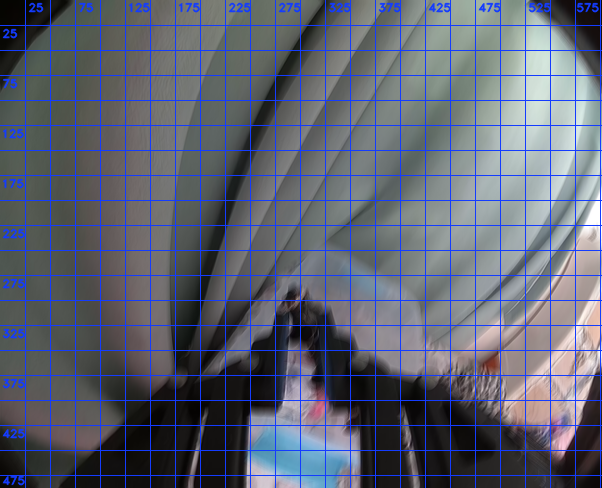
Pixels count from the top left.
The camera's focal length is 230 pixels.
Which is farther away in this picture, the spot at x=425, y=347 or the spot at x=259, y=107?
The spot at x=425, y=347.

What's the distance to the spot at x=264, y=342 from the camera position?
0.093 m.

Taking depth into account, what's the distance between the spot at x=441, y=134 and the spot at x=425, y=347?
0.508 m.

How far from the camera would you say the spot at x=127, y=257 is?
0.114 m.

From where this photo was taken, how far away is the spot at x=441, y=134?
0.295 m.

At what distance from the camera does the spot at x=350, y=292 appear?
0.395 m.

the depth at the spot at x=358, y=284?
0.385 m.

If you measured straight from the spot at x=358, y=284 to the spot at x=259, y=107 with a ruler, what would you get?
0.308 m.

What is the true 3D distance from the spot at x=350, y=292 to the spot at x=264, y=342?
0.321 m.

